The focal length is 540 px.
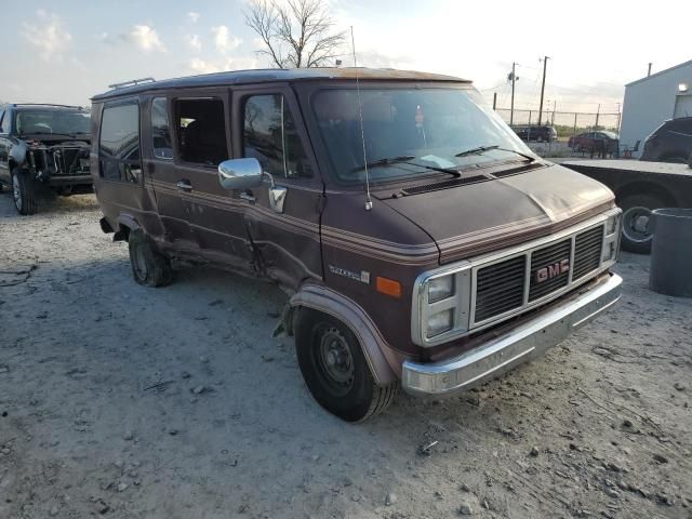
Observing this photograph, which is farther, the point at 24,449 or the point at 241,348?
the point at 241,348

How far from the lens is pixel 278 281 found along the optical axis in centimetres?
409

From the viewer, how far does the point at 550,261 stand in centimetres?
331

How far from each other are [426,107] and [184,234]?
2.66 metres

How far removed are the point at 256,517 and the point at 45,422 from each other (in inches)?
69.5

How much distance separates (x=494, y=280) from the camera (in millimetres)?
3023

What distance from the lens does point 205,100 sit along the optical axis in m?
4.43

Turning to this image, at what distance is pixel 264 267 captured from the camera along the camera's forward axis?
425 cm

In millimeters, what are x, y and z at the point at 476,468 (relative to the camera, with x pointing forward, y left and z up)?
(3092, -751, -1206)

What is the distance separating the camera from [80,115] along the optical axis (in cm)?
1184

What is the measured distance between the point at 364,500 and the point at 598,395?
1.94 meters

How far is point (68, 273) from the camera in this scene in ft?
22.5

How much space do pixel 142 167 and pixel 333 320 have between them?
3.22 m

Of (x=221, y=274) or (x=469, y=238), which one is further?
(x=221, y=274)

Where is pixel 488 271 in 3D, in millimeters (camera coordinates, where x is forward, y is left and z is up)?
(2979, -789, -69)

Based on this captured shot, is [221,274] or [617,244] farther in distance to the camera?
[221,274]

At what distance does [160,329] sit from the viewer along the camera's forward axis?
511 centimetres

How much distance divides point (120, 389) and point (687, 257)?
5.49 meters

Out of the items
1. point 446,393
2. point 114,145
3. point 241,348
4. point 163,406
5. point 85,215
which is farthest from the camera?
point 85,215

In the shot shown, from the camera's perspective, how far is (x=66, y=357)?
4516mm

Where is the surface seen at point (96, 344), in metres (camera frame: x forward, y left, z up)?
(4.78, 2.22, -0.76)

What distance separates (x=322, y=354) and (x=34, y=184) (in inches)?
372

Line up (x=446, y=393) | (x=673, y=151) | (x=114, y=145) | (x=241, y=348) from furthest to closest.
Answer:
1. (x=673, y=151)
2. (x=114, y=145)
3. (x=241, y=348)
4. (x=446, y=393)
